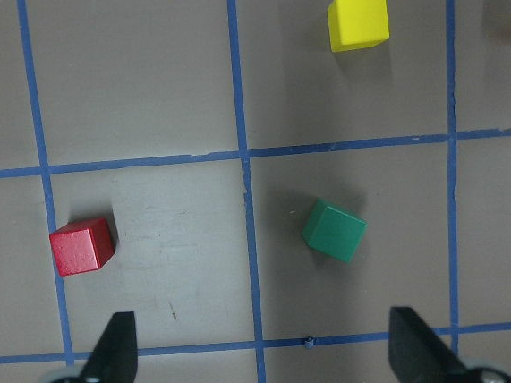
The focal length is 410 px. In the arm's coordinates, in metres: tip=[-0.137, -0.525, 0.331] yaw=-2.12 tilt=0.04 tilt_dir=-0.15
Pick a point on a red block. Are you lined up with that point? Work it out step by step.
Red block: pixel (82, 246)
Going straight down, the gripper lands at: (244, 197)
Error right in the picture ≈ -0.178 m
Error up in the picture ≈ -0.044 m
Picture right, in the arm's axes = (cos(yaw), sin(yaw)) = (cos(-2.12), sin(-2.12)) = (-0.522, -0.853)
Picture up, in the arm's axes = (-sin(yaw), cos(yaw)) = (0.853, -0.522)
Move = error right · picture right + error up · picture up = -0.178 · (-0.522, -0.853) + (-0.044) · (0.853, -0.522) = (0.055, 0.175) m
Goal = tip + move = (-0.137, -0.525) + (0.055, 0.175) = (-0.082, -0.350) m
Length of the move = √(0.055² + 0.175²) = 0.183 m
Lined up (within 0.02 m)? 0.183 ≥ 0.02, so no
